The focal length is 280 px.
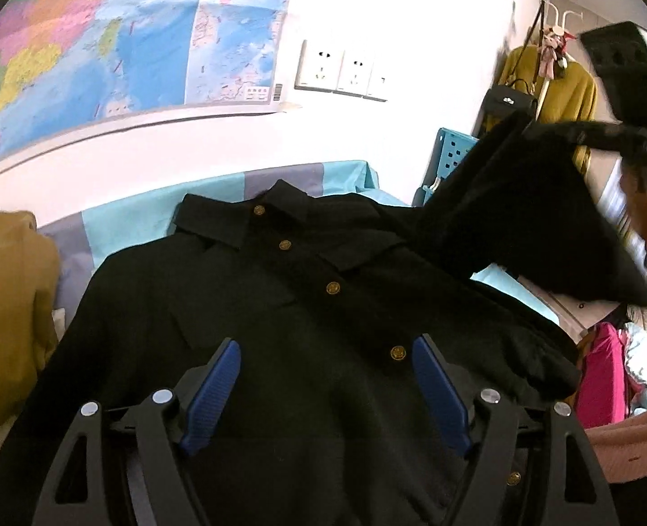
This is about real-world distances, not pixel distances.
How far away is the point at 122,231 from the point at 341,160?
1.344ft

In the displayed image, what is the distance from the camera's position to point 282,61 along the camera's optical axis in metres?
0.32

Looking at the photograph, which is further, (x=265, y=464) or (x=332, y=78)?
(x=332, y=78)

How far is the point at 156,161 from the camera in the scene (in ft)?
0.97

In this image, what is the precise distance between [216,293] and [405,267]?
0.20m

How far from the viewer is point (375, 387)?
8.04 inches

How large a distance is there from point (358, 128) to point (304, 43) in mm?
221

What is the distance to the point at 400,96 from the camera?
1.714 ft

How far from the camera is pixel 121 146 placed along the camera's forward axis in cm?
25.1

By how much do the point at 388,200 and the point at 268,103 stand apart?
1.009 ft

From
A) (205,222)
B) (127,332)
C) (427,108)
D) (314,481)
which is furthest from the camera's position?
(427,108)

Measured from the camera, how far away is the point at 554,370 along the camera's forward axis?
196mm

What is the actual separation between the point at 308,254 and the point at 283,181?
0.15 meters

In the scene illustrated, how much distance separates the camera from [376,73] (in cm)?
43.2

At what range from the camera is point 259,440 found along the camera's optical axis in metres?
0.16

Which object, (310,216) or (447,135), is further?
(447,135)

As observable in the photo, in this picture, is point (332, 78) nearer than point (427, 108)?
Yes

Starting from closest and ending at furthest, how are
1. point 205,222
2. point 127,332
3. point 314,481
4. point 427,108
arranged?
point 314,481 < point 127,332 < point 205,222 < point 427,108

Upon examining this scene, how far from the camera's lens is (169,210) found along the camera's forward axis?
0.33 metres

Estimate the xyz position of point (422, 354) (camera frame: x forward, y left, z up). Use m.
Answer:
(0.099, -0.038, -0.035)

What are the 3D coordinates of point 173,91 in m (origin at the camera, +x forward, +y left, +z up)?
(0.258, 0.184, 0.211)

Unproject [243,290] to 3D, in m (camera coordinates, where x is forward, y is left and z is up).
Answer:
(0.259, 0.077, -0.026)

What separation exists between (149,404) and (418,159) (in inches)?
33.43
